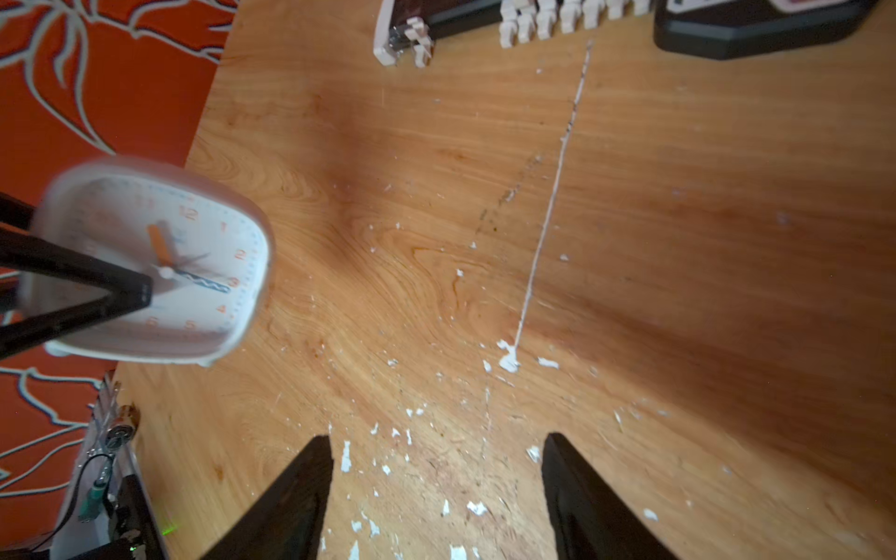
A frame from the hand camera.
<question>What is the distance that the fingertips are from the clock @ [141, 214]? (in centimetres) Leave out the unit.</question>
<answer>19.5</answer>
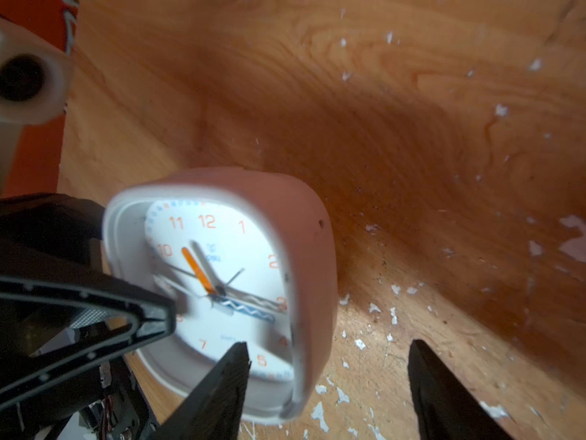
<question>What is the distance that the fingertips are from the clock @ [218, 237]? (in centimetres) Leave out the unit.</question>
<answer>7.0</answer>
